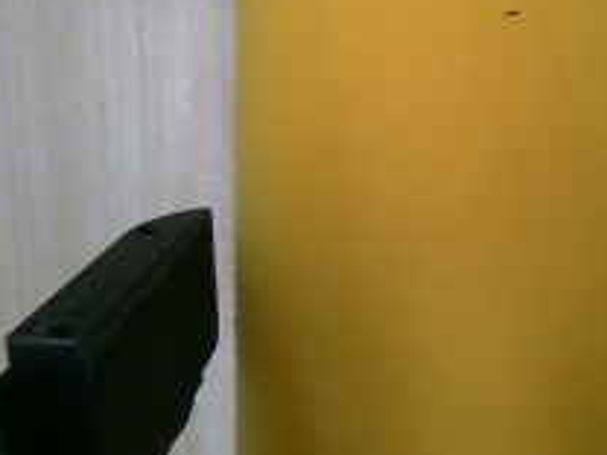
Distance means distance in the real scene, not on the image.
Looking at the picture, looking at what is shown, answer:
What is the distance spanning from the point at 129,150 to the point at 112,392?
0.252 ft

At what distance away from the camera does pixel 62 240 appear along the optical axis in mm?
140

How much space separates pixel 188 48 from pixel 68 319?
8.1 cm

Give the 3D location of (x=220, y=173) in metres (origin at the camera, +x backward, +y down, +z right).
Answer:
(-0.133, -0.011, -0.016)

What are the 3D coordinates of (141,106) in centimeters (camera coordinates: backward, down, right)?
(-13.8, -2.6, -3.3)

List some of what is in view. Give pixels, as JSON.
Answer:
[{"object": "sponge", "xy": [474, 208]}]

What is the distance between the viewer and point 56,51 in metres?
0.143

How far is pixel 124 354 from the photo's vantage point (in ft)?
0.240

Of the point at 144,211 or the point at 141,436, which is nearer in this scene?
the point at 141,436

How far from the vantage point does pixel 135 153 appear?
13.8 centimetres

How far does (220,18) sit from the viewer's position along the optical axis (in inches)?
5.34

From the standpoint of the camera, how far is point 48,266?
0.140 m

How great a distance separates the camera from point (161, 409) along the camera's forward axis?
8.3 cm

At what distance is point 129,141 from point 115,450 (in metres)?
0.080

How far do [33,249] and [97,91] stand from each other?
0.116 ft

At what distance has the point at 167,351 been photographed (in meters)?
0.084

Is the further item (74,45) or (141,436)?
(74,45)
